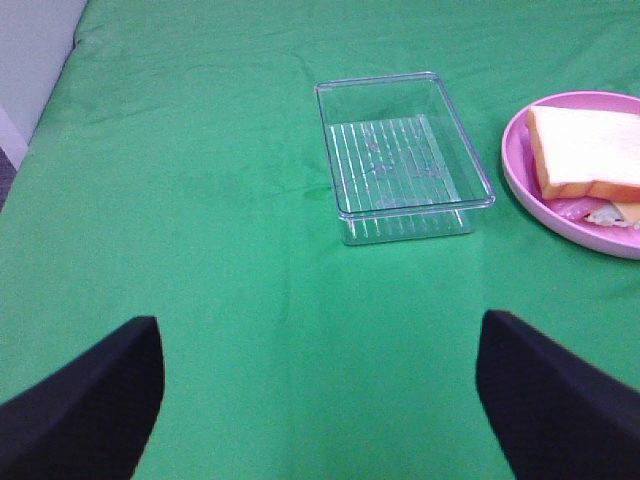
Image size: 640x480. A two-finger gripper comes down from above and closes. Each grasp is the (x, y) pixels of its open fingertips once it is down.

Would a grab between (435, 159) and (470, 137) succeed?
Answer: Yes

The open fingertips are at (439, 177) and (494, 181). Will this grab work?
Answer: Yes

